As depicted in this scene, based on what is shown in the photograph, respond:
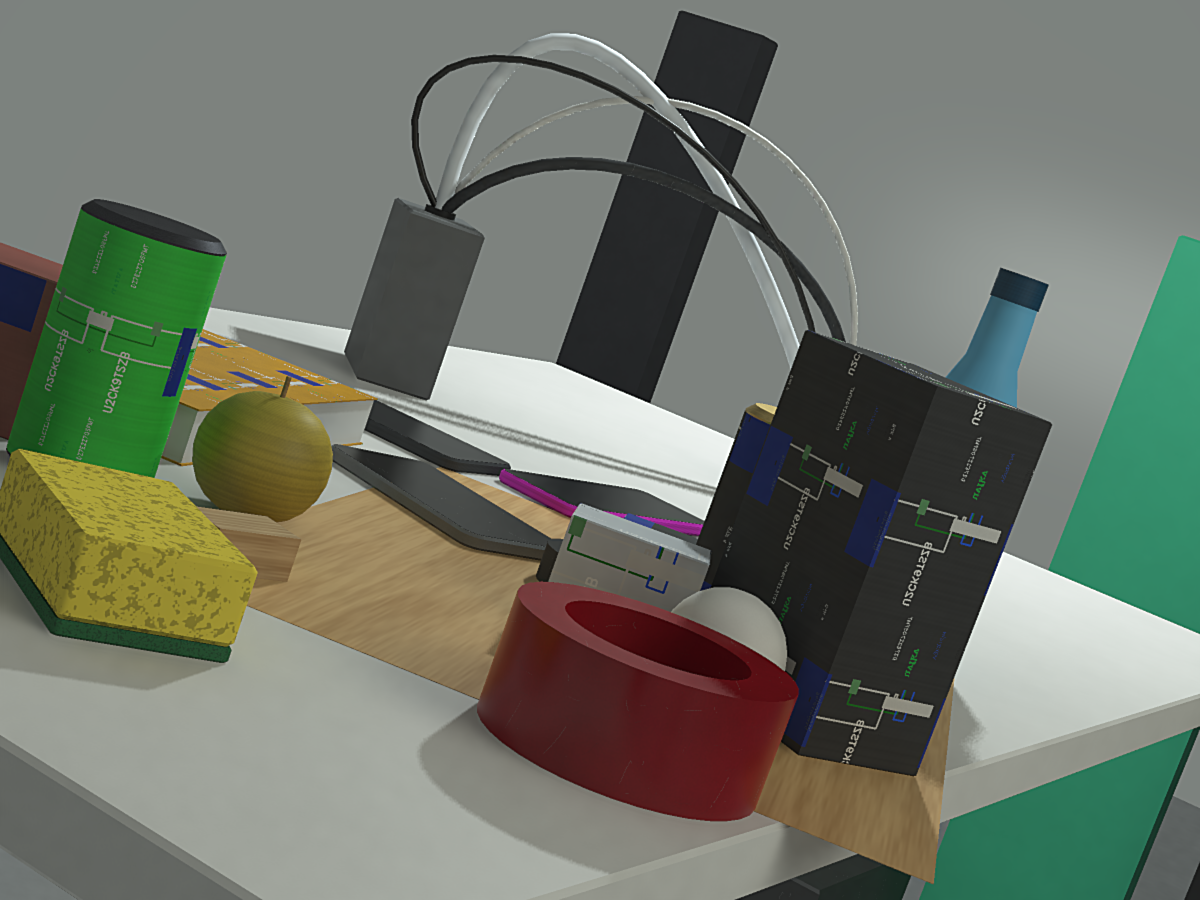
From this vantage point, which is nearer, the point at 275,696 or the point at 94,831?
the point at 94,831

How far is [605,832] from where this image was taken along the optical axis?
2.208 feet

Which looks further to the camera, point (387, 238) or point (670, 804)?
point (387, 238)

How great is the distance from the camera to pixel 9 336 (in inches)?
35.94

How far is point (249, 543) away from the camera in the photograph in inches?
32.47

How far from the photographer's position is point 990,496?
864mm

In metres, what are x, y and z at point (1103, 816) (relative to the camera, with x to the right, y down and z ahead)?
(0.760, 0.553, 2.992)

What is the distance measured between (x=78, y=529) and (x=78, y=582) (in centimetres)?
1.8

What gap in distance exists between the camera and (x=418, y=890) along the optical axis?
56.8 cm

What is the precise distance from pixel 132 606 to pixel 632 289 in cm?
322.4

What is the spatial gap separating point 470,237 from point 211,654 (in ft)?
2.63

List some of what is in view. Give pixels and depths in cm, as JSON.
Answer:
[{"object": "phone", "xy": [430, 442], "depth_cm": 126.3}, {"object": "can", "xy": [118, 339], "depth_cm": 85.5}]

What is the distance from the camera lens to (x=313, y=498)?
0.92m

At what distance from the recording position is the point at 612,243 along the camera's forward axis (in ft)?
12.81

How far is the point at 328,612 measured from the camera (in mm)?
821

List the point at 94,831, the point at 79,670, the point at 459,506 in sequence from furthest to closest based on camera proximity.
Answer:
the point at 459,506, the point at 79,670, the point at 94,831

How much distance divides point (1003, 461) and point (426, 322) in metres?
0.69

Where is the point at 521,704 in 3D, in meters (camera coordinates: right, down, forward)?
(-0.029, 0.093, 0.725)
